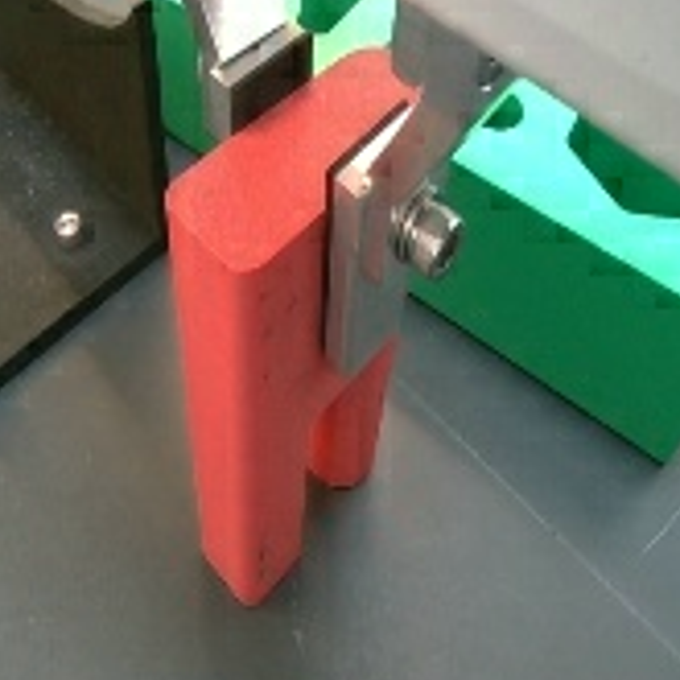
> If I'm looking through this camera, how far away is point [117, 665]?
Its depth is about 16.9cm.
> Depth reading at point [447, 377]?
Depth: 23.4cm.
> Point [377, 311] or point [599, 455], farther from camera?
I'd go with point [599, 455].
